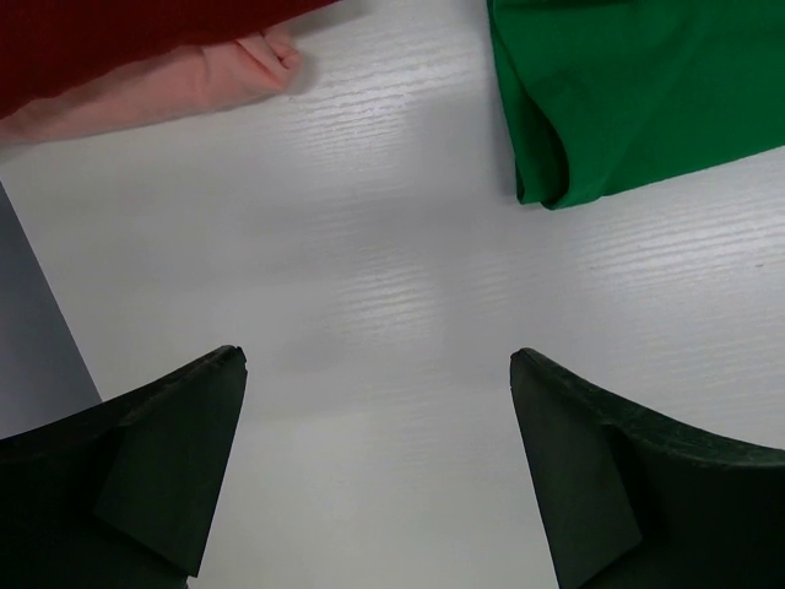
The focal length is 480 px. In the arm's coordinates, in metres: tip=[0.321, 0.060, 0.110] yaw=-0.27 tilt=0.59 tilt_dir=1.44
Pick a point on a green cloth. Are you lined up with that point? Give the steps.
Green cloth: at (628, 95)
Where the gripper would land: (402, 275)
Error right in the image: about 0.091 m
Error up in the image: about 0.081 m
Image right, in the arm's axes = (cos(yaw), sin(yaw)) = (cos(-0.27), sin(-0.27)) = (0.964, -0.267)
Image up, in the arm's axes = (-sin(yaw), cos(yaw)) = (0.267, 0.964)
Move = error right * image right + error up * image up = 0.091 * (0.964, -0.267) + 0.081 * (0.267, 0.964) = (0.109, 0.054) m
New position = tip + move = (0.321, 0.060) + (0.109, 0.054) = (0.430, 0.114) m
Distance to move = sqrt(0.109^2 + 0.054^2) = 0.122 m
Lined up (within 0.02 m)? 0.122 >= 0.02, so no
